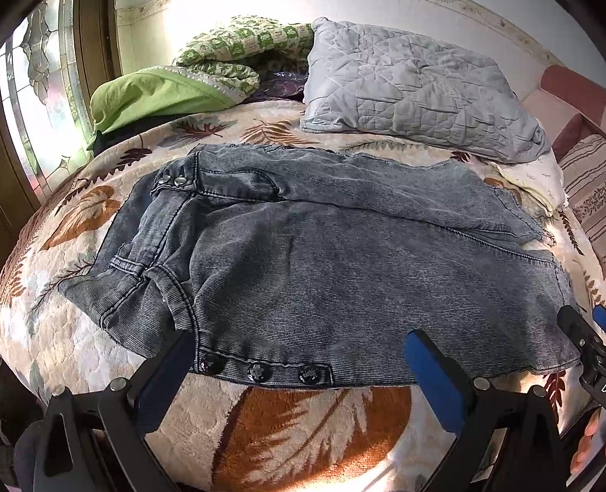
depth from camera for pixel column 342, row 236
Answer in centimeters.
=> 23.6 centimeters
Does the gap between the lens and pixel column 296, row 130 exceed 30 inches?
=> Nope
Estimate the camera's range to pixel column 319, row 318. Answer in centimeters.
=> 17.4 centimeters
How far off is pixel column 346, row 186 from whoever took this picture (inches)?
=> 9.4 inches
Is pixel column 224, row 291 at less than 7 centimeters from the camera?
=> Nope
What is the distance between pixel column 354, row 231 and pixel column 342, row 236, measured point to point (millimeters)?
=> 16 millimeters
